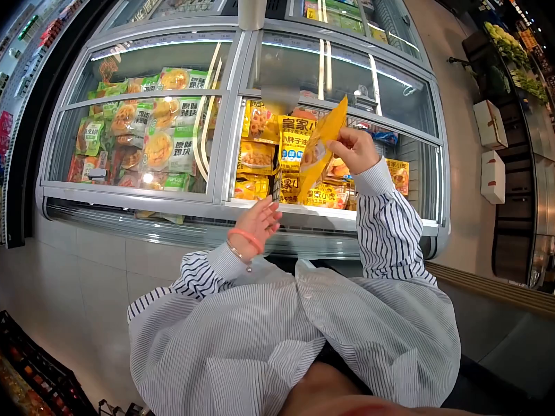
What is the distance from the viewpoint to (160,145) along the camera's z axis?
2.170 ft

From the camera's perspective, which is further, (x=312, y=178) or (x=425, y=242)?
(x=425, y=242)

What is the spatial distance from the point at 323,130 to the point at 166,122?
2.011 feet

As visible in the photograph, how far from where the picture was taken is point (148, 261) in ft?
4.296

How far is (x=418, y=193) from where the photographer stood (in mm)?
867

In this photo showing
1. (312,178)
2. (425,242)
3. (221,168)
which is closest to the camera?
(312,178)

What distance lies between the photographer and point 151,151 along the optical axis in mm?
663

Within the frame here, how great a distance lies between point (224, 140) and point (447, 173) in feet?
2.641

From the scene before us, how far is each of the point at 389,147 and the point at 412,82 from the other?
0.464 metres

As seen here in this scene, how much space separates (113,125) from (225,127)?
59.9 cm

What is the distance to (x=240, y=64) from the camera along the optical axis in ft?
1.748

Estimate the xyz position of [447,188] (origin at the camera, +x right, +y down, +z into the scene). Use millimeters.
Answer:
(655, -74, 626)

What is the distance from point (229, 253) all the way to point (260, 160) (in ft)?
2.261

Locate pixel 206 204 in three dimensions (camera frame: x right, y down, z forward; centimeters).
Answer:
(-17.8, -0.9, 51.9)

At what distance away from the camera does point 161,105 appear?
66.8 cm

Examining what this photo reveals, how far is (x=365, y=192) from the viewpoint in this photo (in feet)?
1.127

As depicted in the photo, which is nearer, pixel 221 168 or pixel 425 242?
pixel 221 168

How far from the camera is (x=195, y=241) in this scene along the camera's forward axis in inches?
28.25

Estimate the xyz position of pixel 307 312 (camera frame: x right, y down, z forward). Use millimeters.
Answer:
(38, 130, 243)

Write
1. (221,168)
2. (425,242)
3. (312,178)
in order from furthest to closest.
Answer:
(425,242)
(221,168)
(312,178)

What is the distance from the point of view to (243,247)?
13.90 inches

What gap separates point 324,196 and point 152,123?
2.467ft
